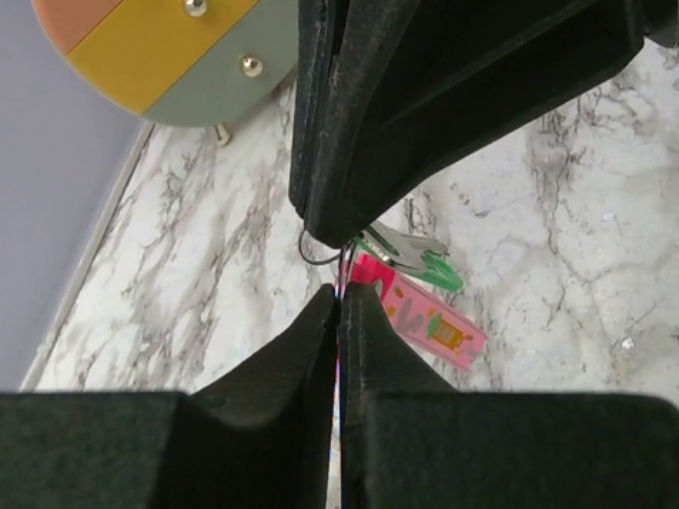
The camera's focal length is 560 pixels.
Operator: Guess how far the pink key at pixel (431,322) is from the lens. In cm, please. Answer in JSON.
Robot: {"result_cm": 17.8}
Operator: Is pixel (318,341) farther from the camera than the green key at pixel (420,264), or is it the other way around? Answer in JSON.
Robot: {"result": "green key at pixel (420,264)"}
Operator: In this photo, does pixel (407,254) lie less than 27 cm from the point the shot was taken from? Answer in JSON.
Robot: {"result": true}
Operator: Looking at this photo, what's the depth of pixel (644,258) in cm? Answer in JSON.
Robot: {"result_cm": 31.5}
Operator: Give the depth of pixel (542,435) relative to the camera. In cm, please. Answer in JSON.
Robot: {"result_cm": 3.2}
